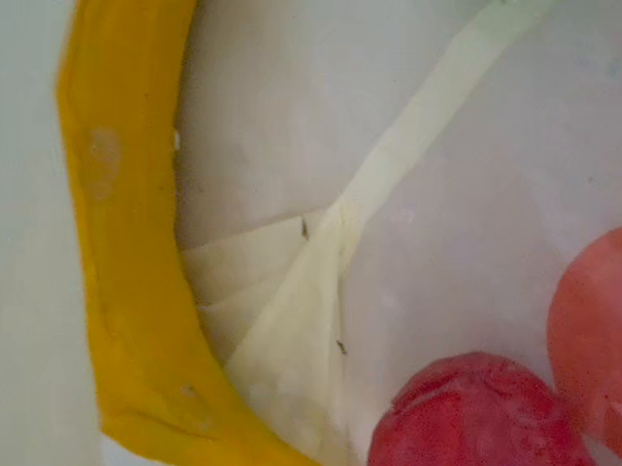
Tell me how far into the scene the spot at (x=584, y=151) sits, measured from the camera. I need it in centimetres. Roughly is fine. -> 9 centimetres
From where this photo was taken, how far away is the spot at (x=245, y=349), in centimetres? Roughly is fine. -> 14 centimetres
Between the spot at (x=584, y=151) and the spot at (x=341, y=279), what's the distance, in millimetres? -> 58 millimetres
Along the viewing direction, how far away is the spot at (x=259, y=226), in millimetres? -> 137 millimetres
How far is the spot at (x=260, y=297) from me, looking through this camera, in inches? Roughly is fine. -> 5 inches
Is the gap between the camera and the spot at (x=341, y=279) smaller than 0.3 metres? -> yes
